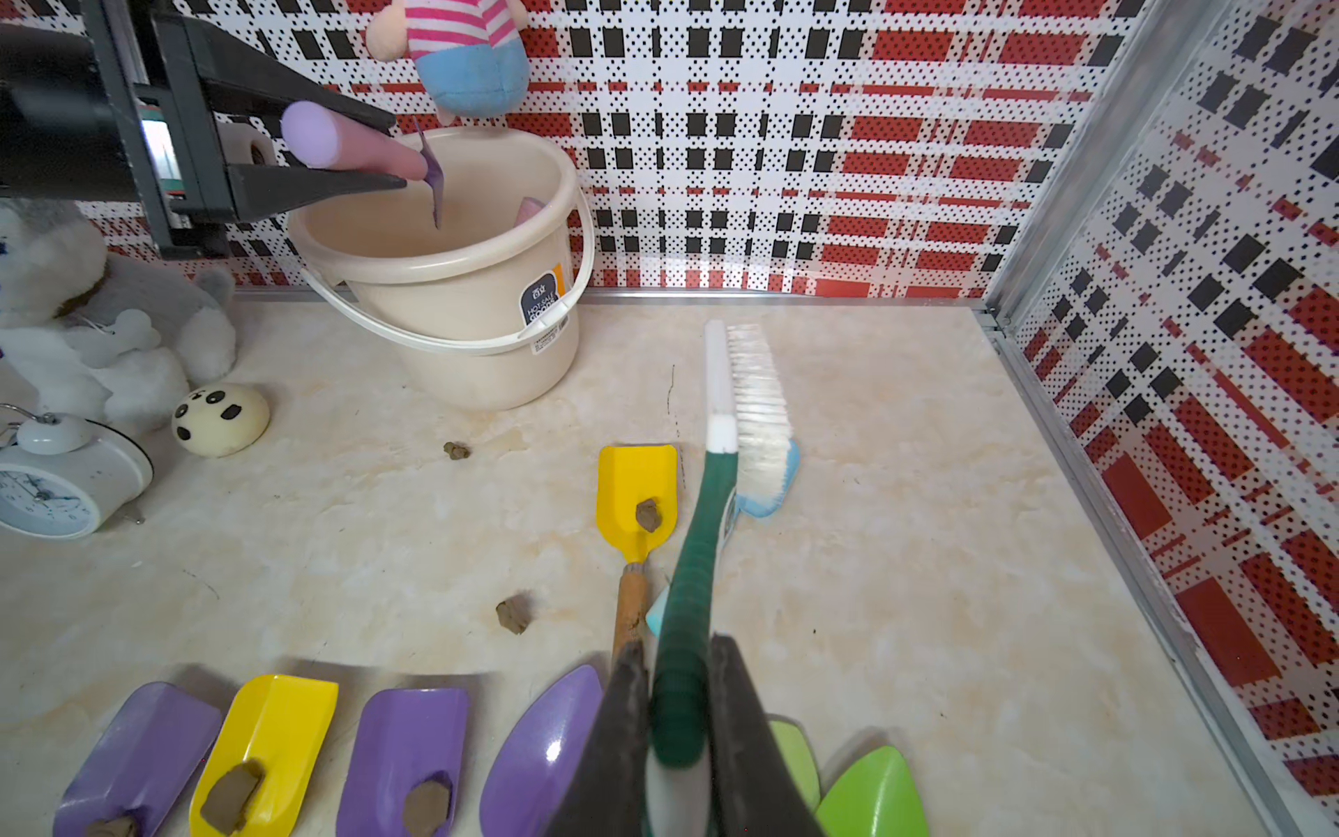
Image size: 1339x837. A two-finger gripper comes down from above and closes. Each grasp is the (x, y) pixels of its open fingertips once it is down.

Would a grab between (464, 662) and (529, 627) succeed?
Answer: No

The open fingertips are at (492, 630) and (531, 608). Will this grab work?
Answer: Yes

